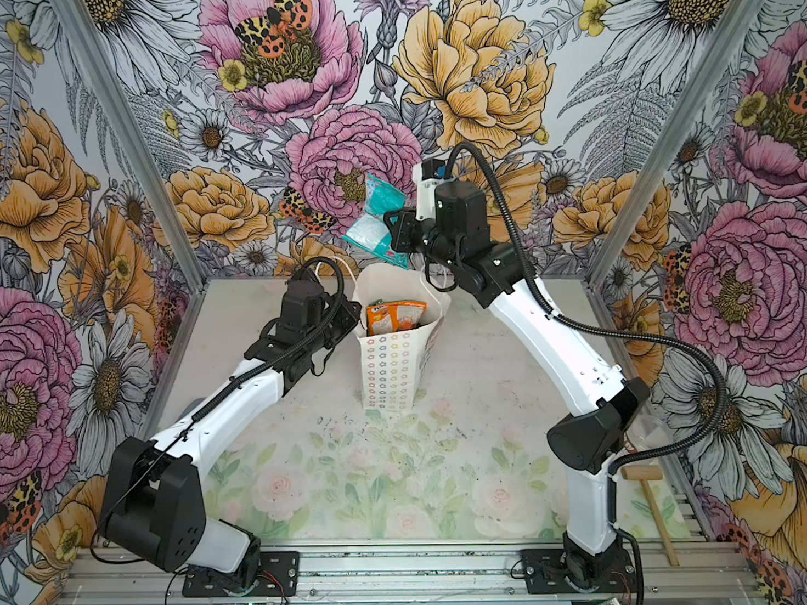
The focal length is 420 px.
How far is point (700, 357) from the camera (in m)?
0.473
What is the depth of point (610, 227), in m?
1.148
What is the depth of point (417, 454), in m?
0.904
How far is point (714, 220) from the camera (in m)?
0.840
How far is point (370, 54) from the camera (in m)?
0.826
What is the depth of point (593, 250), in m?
1.206
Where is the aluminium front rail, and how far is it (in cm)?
(316, 592), 74.8 cm
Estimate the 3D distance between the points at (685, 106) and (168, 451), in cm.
112.6
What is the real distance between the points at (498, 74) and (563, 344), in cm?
62.8
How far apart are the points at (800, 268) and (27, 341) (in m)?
1.248
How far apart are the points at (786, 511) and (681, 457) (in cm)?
23.8
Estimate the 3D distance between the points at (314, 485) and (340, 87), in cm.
83.1
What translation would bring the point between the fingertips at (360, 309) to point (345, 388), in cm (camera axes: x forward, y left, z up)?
16.1, 4.3, -18.8
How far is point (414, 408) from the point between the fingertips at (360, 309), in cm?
28.6
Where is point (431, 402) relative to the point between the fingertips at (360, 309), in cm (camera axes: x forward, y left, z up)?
13.9, -16.0, -21.6
